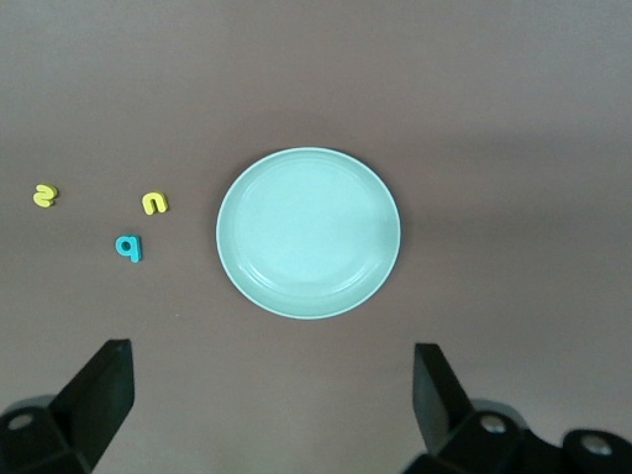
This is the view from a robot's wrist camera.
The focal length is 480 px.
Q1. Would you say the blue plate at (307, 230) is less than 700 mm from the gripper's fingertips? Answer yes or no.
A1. yes

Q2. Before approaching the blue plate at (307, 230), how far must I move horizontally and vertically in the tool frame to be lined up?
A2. 13 mm to the right, 40 mm down

